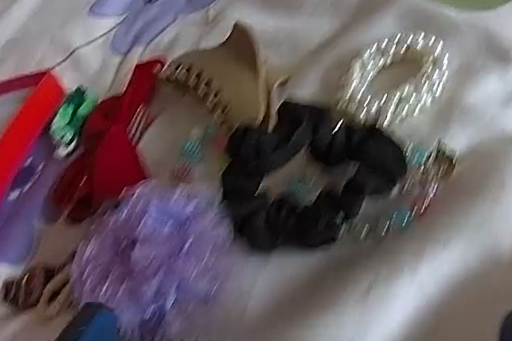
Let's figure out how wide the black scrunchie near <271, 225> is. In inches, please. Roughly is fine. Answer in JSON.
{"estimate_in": 3}
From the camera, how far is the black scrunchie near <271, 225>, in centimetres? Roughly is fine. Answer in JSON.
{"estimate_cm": 20}
